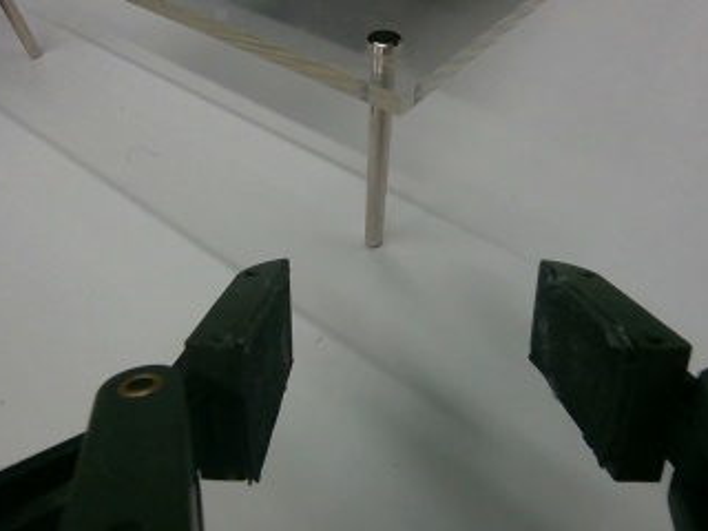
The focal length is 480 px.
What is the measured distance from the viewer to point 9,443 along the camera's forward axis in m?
0.142

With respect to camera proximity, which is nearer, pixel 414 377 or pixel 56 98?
pixel 414 377

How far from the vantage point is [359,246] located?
164 mm

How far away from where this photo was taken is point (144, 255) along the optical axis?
17.3 cm

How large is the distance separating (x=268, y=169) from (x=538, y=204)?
0.101 metres

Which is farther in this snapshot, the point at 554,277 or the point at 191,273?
the point at 191,273

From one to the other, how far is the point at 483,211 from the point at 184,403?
12.8 cm

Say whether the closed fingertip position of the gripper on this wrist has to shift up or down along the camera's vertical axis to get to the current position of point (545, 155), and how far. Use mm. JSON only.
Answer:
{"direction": "up", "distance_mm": 47}

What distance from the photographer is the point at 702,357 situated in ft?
0.434

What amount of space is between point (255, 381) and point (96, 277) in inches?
4.79

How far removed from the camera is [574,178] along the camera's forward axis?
169 millimetres

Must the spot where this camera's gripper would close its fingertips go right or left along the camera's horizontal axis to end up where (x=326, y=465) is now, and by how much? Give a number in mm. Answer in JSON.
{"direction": "left", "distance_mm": 21}

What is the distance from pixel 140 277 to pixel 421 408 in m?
0.105

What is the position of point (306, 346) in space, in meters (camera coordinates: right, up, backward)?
(-0.014, -0.025, -0.148)

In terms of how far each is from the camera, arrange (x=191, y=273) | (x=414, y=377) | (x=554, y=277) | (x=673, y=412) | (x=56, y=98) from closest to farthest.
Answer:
(x=673, y=412)
(x=554, y=277)
(x=414, y=377)
(x=191, y=273)
(x=56, y=98)

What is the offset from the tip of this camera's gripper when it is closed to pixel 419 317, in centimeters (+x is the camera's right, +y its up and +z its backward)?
(0.7, -1.0, -3.6)

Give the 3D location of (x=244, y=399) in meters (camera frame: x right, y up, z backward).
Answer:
(-0.016, -0.019, -0.069)

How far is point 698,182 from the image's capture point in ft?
0.531

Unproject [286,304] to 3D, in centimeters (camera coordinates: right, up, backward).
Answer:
(-1.3, -0.8, -9.4)

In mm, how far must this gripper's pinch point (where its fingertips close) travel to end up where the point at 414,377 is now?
38

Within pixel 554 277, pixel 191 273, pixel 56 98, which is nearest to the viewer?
pixel 554 277

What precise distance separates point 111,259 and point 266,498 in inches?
3.96

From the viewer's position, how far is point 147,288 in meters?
0.165

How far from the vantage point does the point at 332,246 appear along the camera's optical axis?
16.6cm

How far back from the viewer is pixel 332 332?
0.149 meters

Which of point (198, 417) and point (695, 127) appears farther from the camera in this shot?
point (695, 127)

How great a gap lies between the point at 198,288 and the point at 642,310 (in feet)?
0.433
